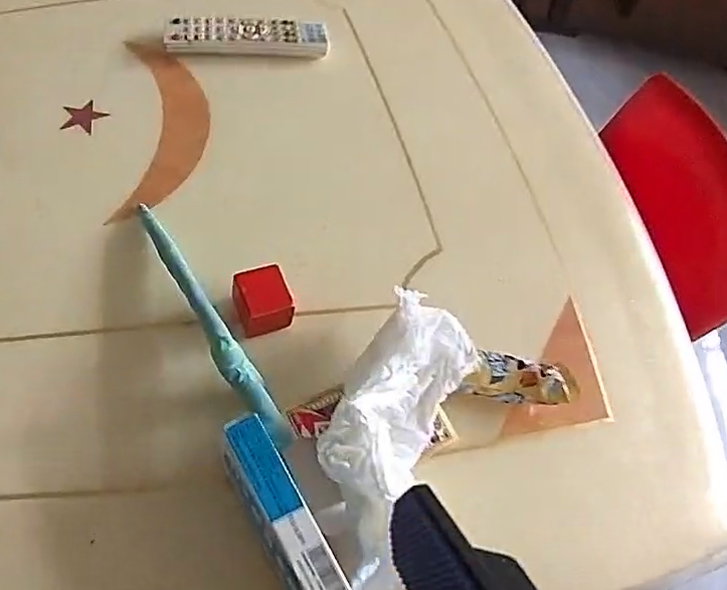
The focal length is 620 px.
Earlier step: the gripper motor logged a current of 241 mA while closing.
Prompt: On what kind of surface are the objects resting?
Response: The objects are resting on a cream-coloured table with inlaid decorative shapes and lines.

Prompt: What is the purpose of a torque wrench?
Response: A torque wrench is used to tighten a fastener to a specified torque.

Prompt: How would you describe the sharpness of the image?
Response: Somewhat soft, with little fine detail

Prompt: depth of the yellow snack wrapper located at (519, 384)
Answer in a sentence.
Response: Its depth is about 0.378 m.

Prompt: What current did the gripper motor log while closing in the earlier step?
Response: 241 mA

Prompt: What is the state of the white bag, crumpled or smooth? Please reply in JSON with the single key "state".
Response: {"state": "crumpled"}

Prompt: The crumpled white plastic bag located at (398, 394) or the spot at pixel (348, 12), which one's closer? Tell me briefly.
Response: Closer: the crumpled white plastic bag located at (398, 394)

